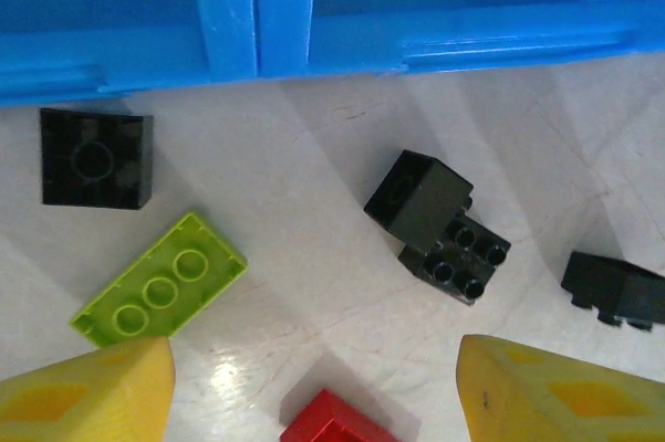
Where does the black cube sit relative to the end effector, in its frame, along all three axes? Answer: In the tool frame, the black cube is offset from the fingertips by 7.2 cm left, 2.0 cm up and 6.7 cm forward.
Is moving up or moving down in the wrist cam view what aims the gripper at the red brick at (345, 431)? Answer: In image space, the end effector points at the red brick at (345, 431) after moving down.
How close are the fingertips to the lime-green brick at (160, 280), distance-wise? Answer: Measured at the fingertips, my distance to the lime-green brick at (160, 280) is 9.3 cm.
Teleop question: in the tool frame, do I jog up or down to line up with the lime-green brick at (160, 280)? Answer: For pointing at the lime-green brick at (160, 280), the required vertical shift in the end effector's frame is down.
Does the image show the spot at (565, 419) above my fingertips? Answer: No.
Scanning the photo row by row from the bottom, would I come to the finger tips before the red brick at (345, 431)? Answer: No.
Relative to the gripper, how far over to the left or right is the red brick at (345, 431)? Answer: Taken left-right from the claw, the red brick at (345, 431) is located 1.4 cm right.
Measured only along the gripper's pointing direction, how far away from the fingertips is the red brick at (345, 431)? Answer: In the pointing direction, the distance still to close between the jaws and the red brick at (345, 431) is 5.4 cm.
